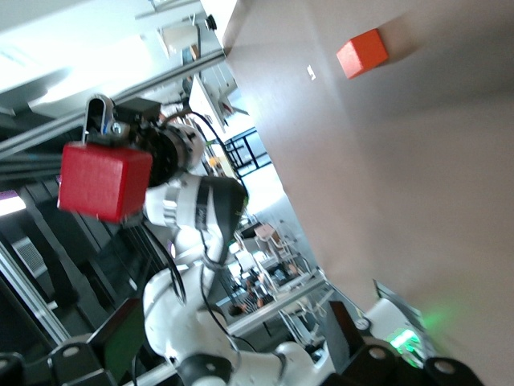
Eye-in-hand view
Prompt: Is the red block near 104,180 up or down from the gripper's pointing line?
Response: The gripper should go up.

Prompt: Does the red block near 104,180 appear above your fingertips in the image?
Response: Yes.

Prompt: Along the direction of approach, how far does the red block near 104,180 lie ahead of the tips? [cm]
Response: Around 6.7 cm to go.

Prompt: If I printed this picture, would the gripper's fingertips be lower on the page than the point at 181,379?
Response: No.

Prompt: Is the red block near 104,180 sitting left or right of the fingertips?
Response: From what I can see, left.

